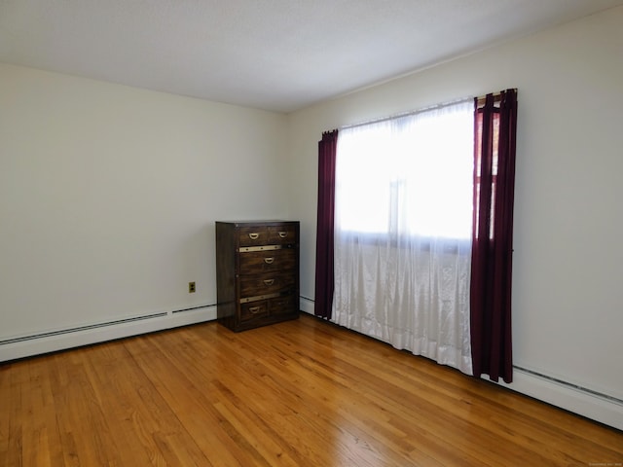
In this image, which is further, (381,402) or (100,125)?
(100,125)

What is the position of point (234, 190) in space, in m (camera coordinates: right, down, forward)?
(-0.88, -0.49, 3.90)

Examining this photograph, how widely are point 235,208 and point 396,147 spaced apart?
6.34ft

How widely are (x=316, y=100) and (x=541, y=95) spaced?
2.14 m

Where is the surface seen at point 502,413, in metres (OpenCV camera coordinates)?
(1.15, 1.08, 2.07)

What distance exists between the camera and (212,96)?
11.5 ft

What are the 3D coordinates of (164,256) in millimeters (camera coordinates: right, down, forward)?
(-1471, 230, 3451)

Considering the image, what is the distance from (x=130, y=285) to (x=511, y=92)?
348 cm

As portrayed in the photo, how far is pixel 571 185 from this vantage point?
2.04 metres

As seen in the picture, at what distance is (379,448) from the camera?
5.81ft

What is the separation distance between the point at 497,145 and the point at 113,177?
315 cm

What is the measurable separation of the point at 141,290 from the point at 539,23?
372cm

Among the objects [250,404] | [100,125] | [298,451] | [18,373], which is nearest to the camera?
[298,451]

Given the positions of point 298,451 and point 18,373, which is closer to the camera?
point 298,451

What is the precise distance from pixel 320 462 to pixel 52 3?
9.06 ft

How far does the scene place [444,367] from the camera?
2666 millimetres

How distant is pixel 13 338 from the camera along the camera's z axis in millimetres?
2736

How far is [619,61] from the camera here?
1.86m

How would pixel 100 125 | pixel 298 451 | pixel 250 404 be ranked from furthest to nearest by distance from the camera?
pixel 100 125 → pixel 250 404 → pixel 298 451

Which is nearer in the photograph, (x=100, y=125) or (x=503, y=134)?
(x=503, y=134)

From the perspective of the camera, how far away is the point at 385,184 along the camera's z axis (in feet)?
9.96

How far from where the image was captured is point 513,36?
220 cm

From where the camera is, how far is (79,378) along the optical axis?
2.47 m
